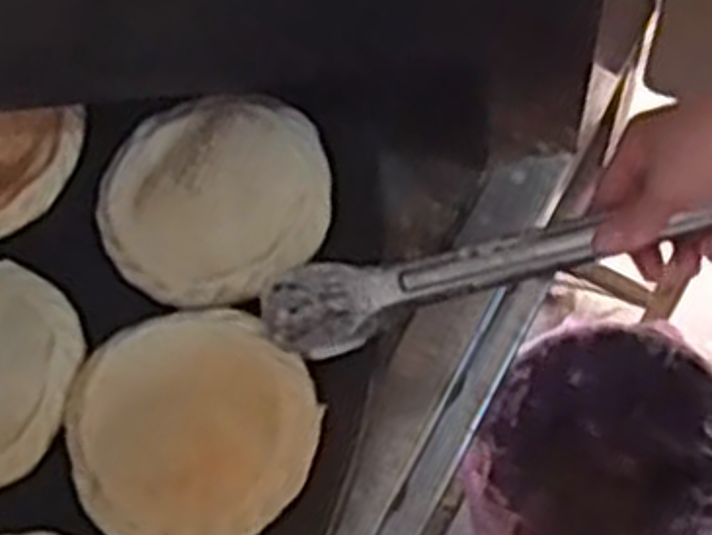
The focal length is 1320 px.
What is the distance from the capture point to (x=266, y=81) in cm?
75.1

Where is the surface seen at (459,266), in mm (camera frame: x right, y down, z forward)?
(53, -1, 670)

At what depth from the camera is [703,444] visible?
1.138 m

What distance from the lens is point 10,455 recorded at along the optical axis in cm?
73.5

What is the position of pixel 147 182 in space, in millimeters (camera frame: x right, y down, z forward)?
(-121, -50, 779)

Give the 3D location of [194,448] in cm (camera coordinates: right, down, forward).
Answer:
(-8.5, 9.5, 70.8)

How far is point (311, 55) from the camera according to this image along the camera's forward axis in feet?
2.422

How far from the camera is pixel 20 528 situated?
28.53 inches

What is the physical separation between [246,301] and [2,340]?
0.136 meters

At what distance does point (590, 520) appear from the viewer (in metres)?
1.316

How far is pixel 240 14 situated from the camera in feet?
2.300

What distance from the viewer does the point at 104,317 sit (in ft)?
2.501

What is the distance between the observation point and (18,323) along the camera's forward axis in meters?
0.751

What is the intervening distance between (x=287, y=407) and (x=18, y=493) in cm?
15.4
